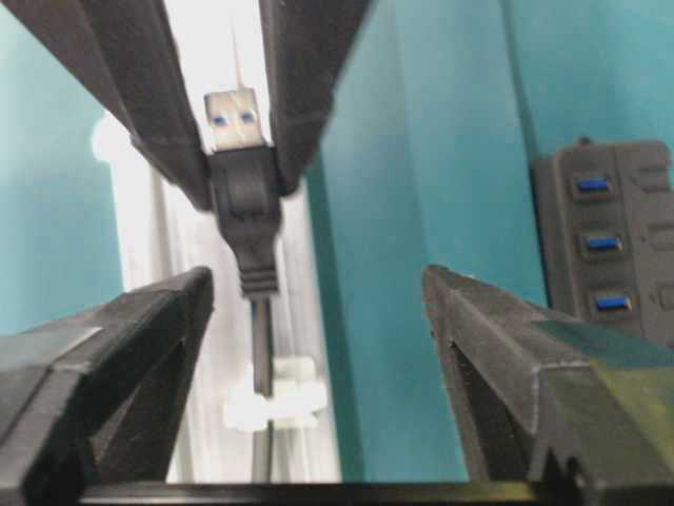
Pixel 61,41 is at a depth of 4 inches.
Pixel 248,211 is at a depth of 5 inches.
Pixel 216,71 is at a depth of 9 inches.
